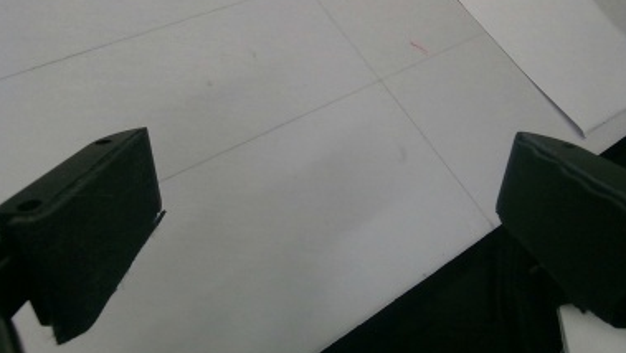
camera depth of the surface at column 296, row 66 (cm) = 22
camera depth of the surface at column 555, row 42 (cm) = 26
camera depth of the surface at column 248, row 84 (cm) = 21
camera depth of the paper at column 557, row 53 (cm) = 26
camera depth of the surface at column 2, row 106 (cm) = 18
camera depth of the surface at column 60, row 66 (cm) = 19
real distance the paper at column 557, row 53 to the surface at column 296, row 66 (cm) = 19
